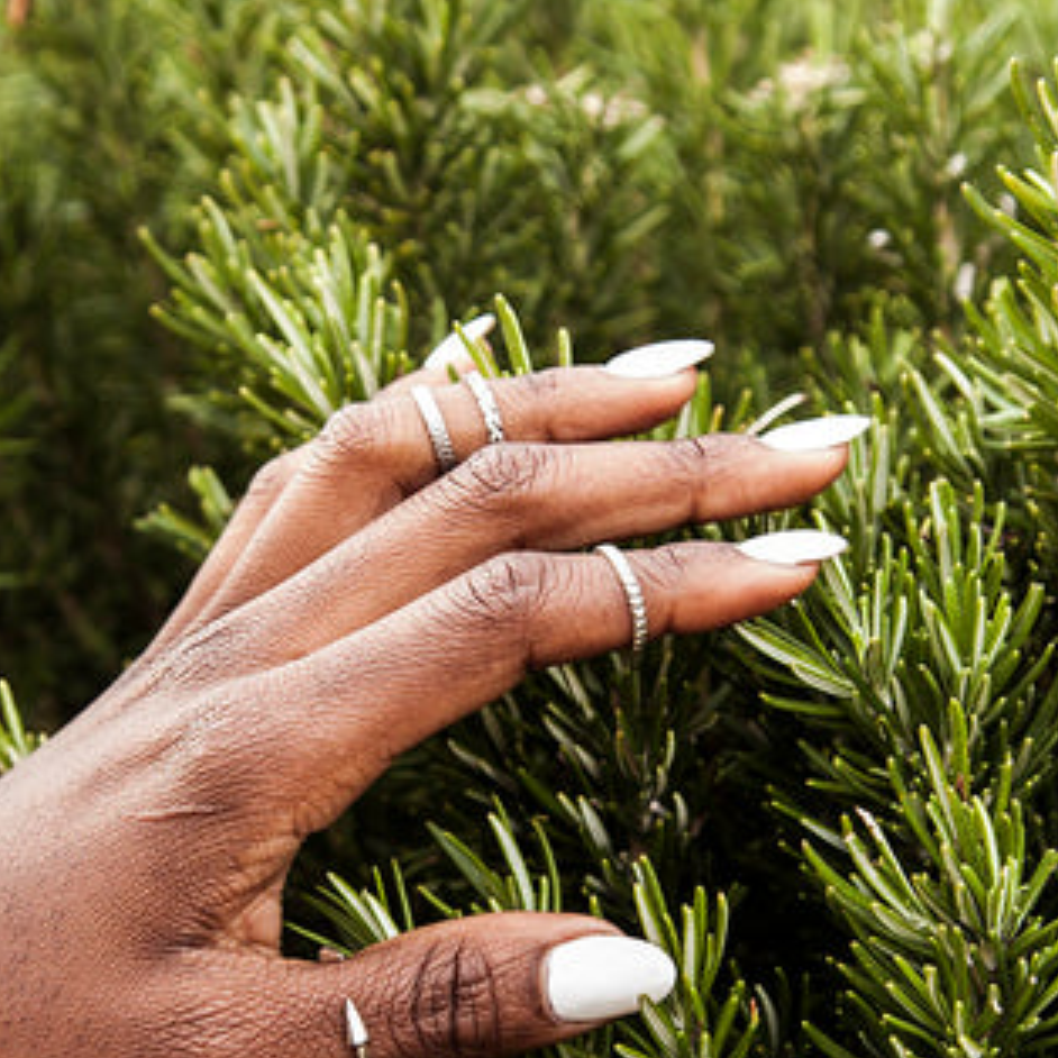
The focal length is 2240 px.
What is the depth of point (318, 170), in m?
0.438
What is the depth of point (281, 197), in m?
0.438
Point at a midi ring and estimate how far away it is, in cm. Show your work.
Pixel: (628, 594)
Edge pixels: (611, 547), (645, 641)
Size in the image = sqrt((645 - 611)**2 + (641 - 547)**2) = 100 px
Physical size ~ 1.5 cm
Distance = focal length * physical size / size in the image = 2240 * 1.5 / 100 = 33.6 cm
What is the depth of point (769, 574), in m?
0.333
